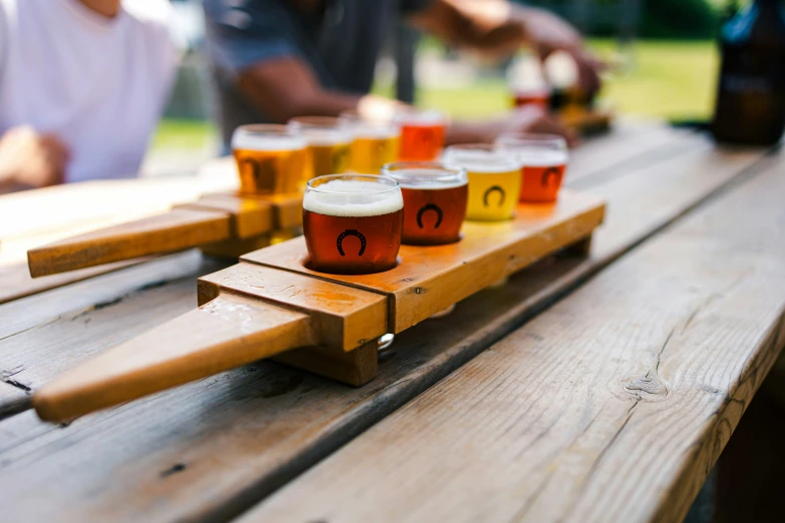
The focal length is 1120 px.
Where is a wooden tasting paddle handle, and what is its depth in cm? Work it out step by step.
Pixel: (175, 355)
Opposite edges: (33, 405), (306, 315)
Size in pixels = √((306 - 33)² + (405 - 315)²) = 287 px
True size ≈ 15.5 cm
Distance from the camera = focal length · true size / size in pixels = 1120 · 15.5 / 287 = 60.5 cm
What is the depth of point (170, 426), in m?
0.625
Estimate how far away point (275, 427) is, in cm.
62.6
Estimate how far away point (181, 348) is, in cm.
60.2
